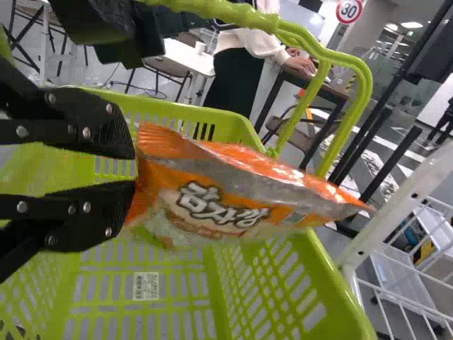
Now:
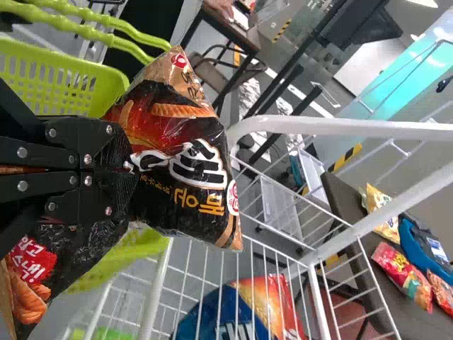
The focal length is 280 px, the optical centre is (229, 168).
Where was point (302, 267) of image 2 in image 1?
out of view
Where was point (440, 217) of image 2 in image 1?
out of view
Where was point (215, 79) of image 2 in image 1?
[298, 138]
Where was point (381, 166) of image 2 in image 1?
out of view
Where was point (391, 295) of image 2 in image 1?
out of view
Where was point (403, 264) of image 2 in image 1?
out of view
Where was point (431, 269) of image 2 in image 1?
out of view
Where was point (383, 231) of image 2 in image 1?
out of view
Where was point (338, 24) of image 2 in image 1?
[428, 57]
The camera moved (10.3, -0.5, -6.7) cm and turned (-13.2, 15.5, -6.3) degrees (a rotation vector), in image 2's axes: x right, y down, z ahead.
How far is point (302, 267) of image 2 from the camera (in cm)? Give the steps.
In image 1: out of view, so can't triangulate
Depth by eye ≈ 46.9 cm
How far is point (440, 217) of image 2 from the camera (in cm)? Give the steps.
In image 1: out of view, so can't triangulate
Depth by eye ≈ 161.6 cm
